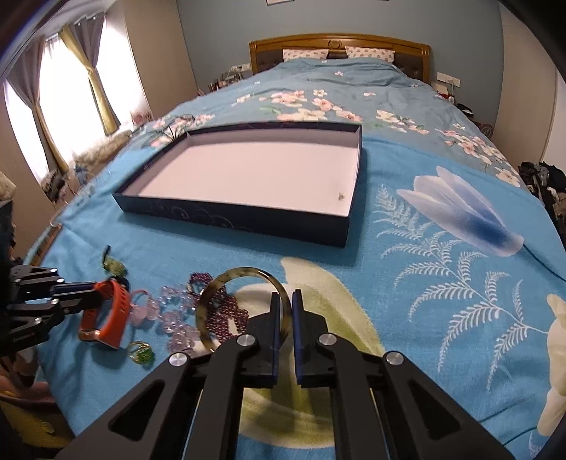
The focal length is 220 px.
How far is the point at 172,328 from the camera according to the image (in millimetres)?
133

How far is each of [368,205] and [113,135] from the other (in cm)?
260.8

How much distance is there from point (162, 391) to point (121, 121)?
2.95m

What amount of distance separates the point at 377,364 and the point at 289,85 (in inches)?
40.68

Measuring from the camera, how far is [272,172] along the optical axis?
0.782 feet

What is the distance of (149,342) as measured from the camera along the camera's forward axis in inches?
4.99

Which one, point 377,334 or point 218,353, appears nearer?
point 218,353

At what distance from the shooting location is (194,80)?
208.4 cm

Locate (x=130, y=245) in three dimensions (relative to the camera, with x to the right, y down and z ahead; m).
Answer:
(-0.168, 0.000, 0.196)

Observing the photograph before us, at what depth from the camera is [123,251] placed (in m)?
0.19

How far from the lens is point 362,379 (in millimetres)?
55

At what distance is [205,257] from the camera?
17.1cm

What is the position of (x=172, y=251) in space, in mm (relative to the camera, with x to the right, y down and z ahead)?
(-103, 6, 181)

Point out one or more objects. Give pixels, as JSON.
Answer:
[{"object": "mottled bangle", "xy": [219, 283]}]

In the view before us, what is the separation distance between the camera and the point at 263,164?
0.825 feet

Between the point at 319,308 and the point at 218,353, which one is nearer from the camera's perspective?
the point at 218,353

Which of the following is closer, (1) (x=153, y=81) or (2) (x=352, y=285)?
(2) (x=352, y=285)

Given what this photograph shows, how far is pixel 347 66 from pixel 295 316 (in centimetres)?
192.9
